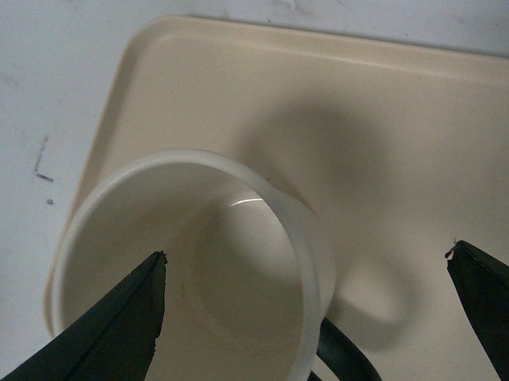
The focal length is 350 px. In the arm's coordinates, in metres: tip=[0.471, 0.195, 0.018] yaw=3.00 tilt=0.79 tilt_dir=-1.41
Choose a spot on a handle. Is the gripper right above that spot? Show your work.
Handle: at (348, 363)
Going straight down, the gripper lands at: (293, 253)
Offset right in the image ≈ 0.011 m
Offset up in the image ≈ -0.046 m
Image right, in the arm's axes = (cos(yaw), sin(yaw)) = (cos(3.00), sin(3.00)) = (-0.990, 0.141)
Image up, in the arm's axes = (-sin(yaw), cos(yaw)) = (-0.141, -0.990)
Move = offset right × image right + offset up × image up = 0.011 × (-0.990, 0.141) + (-0.046) × (-0.141, -0.990) = (-0.004, 0.047) m
New position = tip + move = (0.471, 0.195) + (-0.004, 0.047) = (0.467, 0.242) m
Length of the move = √((-0.004)² + 0.047²) = 0.047 m
Lined up (within 0.02 m)? 0.047 ≥ 0.02, so no
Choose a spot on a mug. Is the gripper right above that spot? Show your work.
Mug: at (250, 280)
Going straight down, the gripper lands at: (293, 253)
Offset right in the image ≈ -0.041 m
Offset up in the image ≈ -0.014 m
Image right, in the arm's axes = (cos(yaw), sin(yaw)) = (cos(3.00), sin(3.00)) = (-0.990, 0.141)
Image up, in the arm's axes = (-sin(yaw), cos(yaw)) = (-0.141, -0.990)
Move = offset right × image right + offset up × image up = -0.041 × (-0.990, 0.141) + (-0.014) × (-0.141, -0.990) = (0.043, 0.008) m
New position = tip + move = (0.471, 0.195) + (0.043, 0.008) = (0.514, 0.203) m
Length of the move = √(0.043² + 0.008²) = 0.044 m
Lined up (within 0.02 m)? 0.044 ≥ 0.02, so no
